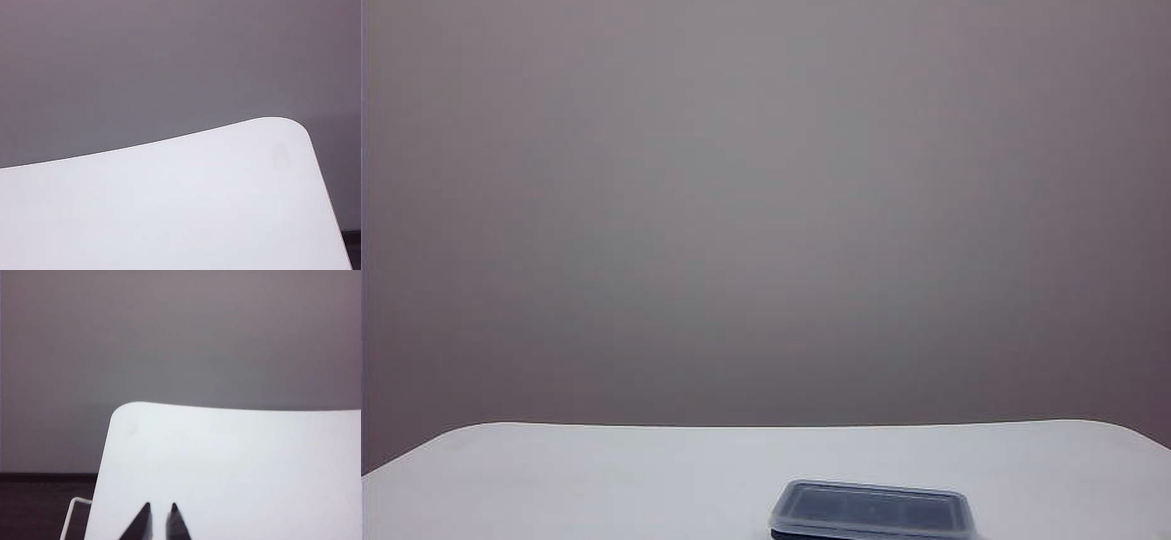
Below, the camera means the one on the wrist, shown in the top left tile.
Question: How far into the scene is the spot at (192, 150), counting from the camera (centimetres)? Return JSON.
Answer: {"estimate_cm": 46.6}

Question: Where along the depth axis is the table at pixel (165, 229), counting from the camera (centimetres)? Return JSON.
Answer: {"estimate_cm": 37.6}

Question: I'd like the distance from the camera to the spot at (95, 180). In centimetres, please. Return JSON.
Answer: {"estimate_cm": 46.1}

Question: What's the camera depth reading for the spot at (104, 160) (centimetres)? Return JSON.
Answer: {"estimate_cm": 49.0}

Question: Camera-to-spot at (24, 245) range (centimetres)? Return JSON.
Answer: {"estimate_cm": 39.6}

